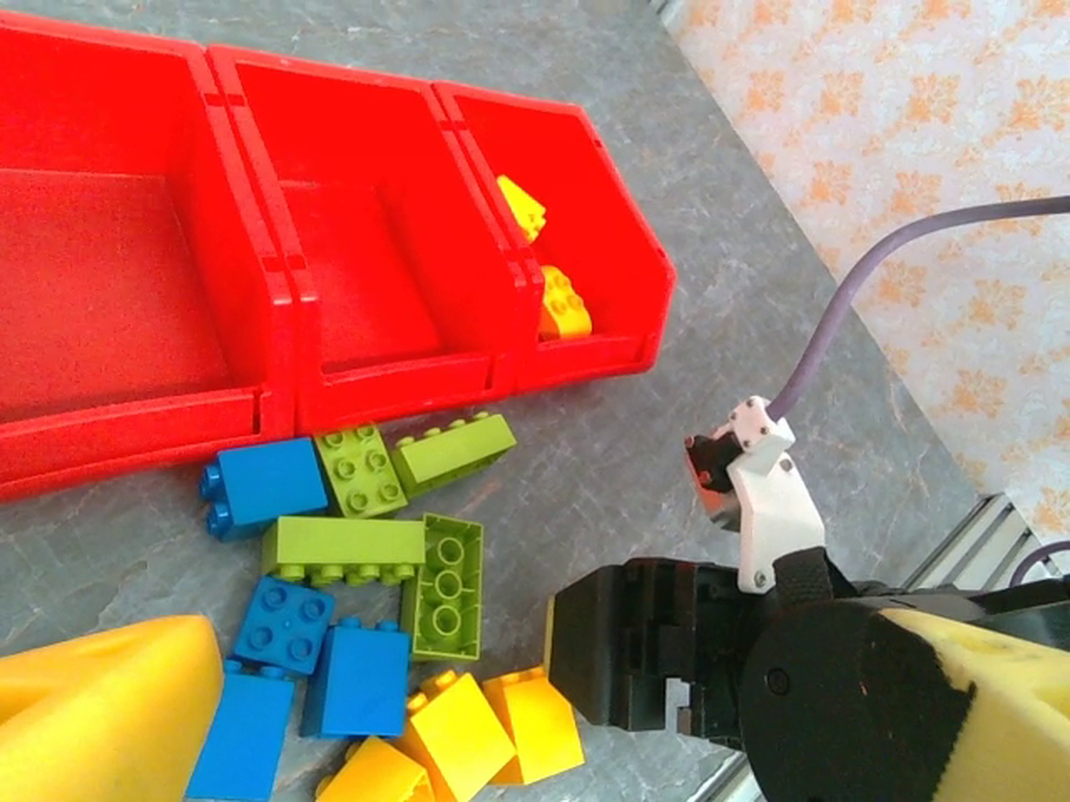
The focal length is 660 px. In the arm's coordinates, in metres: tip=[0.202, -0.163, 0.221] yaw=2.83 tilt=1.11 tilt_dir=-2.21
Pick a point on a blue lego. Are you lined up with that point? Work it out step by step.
Blue lego: pixel (254, 485)
Spot straight below the gripper: (254, 744)
Gap right in the picture ~ -0.021 m
Gap up in the picture ~ 0.093 m
Picture right, in the arm's axes = (cos(yaw), sin(yaw)) = (cos(2.83), sin(2.83)) = (-0.952, 0.307)
Picture up, in the arm's axes = (-sin(yaw), cos(yaw)) = (-0.307, -0.952)
Move = gap right * picture right + gap up * picture up = -0.021 * (-0.952, 0.307) + 0.093 * (-0.307, -0.952) = (-0.009, -0.095) m
Target = tip + move = (0.202, -0.163) + (-0.009, -0.095) = (0.193, -0.258) m
Distance to move = sqrt((-0.009)**2 + (-0.095)**2) = 0.095 m
Lined up (within 0.02 m)? 0.095 >= 0.02, so no
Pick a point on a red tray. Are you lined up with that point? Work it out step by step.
Red tray: pixel (146, 308)
Spot straight below the gripper: (254, 744)
Gap right in the picture ~ -0.083 m
Gap up in the picture ~ 0.179 m
Picture right, in the arm's axes = (cos(yaw), sin(yaw)) = (cos(2.83), sin(2.83)) = (-0.952, 0.307)
Picture up, in the arm's axes = (-sin(yaw), cos(yaw)) = (-0.307, -0.952)
Move = gap right * picture right + gap up * picture up = -0.083 * (-0.952, 0.307) + 0.179 * (-0.307, -0.952) = (0.024, -0.196) m
Target = tip + move = (0.202, -0.163) + (0.024, -0.196) = (0.226, -0.359) m
Distance to move = sqrt(0.024**2 + (-0.196)**2) = 0.197 m
Lined up (within 0.02 m)? 0.197 >= 0.02, so no
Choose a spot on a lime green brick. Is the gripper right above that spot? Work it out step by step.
Lime green brick: pixel (443, 593)
Spot straight below the gripper: (254, 744)
Gap right in the picture ~ 0.075 m
Gap up in the picture ~ 0.068 m
Picture right, in the arm's axes = (cos(yaw), sin(yaw)) = (cos(2.83), sin(2.83)) = (-0.952, 0.307)
Picture up, in the arm's axes = (-sin(yaw), cos(yaw)) = (-0.307, -0.952)
Move = gap right * picture right + gap up * picture up = 0.075 * (-0.952, 0.307) + 0.068 * (-0.307, -0.952) = (-0.092, -0.042) m
Target = tip + move = (0.202, -0.163) + (-0.092, -0.042) = (0.110, -0.205) m
Distance to move = sqrt((-0.092)**2 + (-0.042)**2) = 0.101 m
Lined up (within 0.02 m)? 0.101 >= 0.02, so no
